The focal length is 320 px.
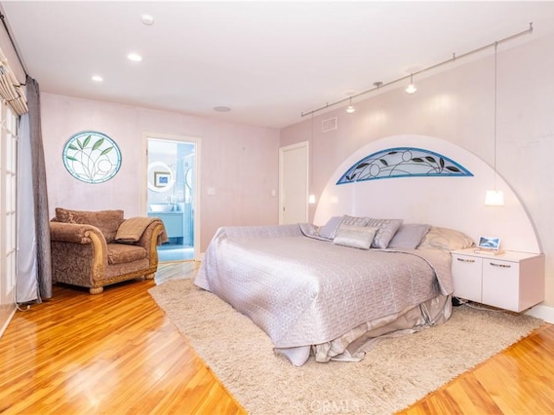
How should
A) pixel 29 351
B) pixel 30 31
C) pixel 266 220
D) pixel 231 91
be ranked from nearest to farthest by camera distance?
pixel 29 351 < pixel 30 31 < pixel 231 91 < pixel 266 220

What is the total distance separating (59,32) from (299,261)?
109 inches

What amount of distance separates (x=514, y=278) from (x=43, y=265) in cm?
423

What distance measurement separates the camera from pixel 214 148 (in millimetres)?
5490

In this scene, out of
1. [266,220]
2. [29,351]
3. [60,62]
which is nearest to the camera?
[29,351]

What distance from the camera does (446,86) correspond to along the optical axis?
3.45 m

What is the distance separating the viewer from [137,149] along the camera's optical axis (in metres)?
4.84

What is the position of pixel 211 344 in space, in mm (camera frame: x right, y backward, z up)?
(-464, -2230, -966)

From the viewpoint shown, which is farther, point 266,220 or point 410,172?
point 266,220

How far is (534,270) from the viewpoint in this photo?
2651 mm

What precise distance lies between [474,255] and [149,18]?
3.30 meters

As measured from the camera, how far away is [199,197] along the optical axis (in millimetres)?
5347

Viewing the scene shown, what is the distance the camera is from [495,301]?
259 centimetres

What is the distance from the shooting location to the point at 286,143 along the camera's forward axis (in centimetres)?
600

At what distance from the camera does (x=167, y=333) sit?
2.44 metres

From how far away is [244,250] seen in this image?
9.46ft

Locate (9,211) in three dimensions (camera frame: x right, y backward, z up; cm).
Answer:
(-236, -278, -4)

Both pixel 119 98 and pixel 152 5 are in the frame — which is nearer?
pixel 152 5

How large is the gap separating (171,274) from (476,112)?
415 cm

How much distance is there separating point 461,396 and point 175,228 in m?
6.42

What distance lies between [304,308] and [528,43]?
3073 millimetres

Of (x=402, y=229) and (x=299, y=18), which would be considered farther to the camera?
(x=402, y=229)

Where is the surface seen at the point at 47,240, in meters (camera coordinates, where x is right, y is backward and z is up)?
(-2.32, -3.18, -0.33)
